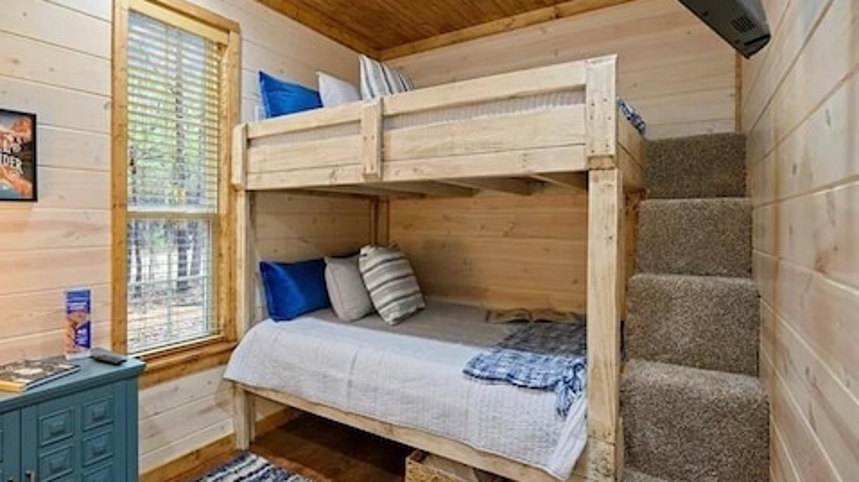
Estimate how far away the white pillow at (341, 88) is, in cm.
266.4
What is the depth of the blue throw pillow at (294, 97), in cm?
266.8
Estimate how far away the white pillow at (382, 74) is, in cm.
244.9
